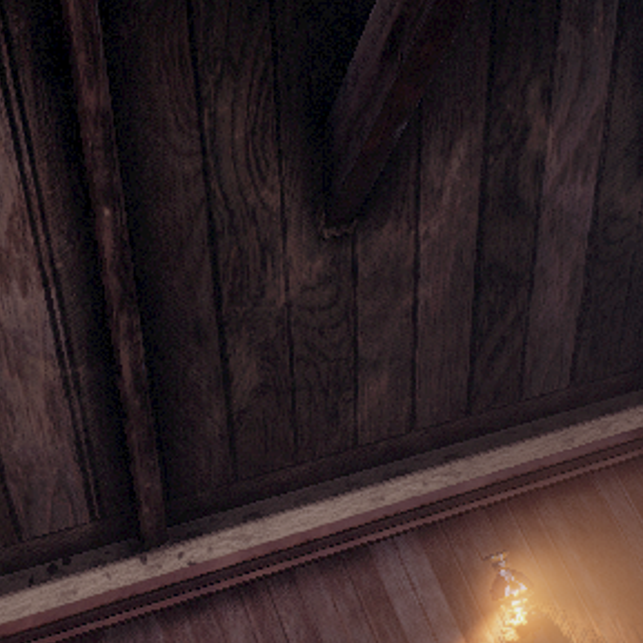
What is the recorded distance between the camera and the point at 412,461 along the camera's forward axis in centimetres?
566

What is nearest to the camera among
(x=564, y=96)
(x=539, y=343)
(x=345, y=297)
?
(x=345, y=297)

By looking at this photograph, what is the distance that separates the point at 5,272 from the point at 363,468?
2995 mm

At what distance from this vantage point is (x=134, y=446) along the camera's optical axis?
422 centimetres

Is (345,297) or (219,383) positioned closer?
(219,383)

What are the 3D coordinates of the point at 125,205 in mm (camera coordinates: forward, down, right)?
(4128, -647, -1144)

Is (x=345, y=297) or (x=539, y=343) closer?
(x=345, y=297)

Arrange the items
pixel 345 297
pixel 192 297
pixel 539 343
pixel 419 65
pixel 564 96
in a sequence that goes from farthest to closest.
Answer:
pixel 539 343 → pixel 564 96 → pixel 345 297 → pixel 192 297 → pixel 419 65

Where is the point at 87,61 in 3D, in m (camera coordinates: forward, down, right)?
(3.64, -1.26, -1.18)

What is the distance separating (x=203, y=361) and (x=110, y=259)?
101cm

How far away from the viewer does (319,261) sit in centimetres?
486

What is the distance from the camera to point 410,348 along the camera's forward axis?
5404 mm

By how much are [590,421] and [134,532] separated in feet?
12.3

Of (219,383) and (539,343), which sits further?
(539,343)

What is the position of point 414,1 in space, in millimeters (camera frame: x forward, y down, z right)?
(3709, -1405, 365)

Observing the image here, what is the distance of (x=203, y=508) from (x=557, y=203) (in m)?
3.31

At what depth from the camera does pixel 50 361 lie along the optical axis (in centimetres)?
408

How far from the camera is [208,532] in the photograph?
4819mm

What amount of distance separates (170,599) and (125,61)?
10.5 feet

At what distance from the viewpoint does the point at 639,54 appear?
5.73 meters

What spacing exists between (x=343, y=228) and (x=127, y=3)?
1.81 m

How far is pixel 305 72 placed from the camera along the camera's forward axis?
14.8ft

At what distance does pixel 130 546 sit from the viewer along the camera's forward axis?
15.0 ft
